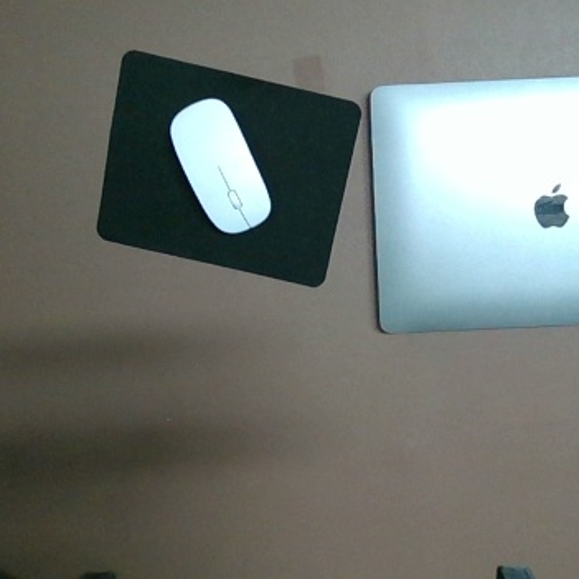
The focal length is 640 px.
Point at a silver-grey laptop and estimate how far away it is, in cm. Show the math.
Position in the image: (541, 202)
Endpoints: (549, 80), (560, 324)
Size in the image = √((560 - 549)² + (324 - 80)²) = 244 px
Physical size ≈ 20.9 cm
Depth = focal length · physical size / size in the image = 640 · 20.9 / 244 = 54.8 cm
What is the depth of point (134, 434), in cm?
60.2
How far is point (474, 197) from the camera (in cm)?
55.2
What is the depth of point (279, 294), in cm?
57.5
